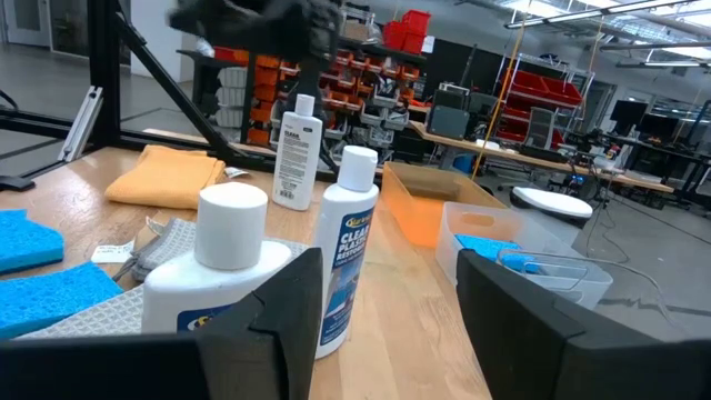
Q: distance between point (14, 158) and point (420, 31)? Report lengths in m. 2.15
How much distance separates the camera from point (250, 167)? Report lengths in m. 0.72
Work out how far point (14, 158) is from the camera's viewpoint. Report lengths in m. 0.58
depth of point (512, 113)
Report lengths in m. 3.64
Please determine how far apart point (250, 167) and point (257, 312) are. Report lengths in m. 0.69
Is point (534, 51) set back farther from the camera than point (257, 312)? yes
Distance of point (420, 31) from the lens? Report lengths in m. 2.24
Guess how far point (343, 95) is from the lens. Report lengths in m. 2.38
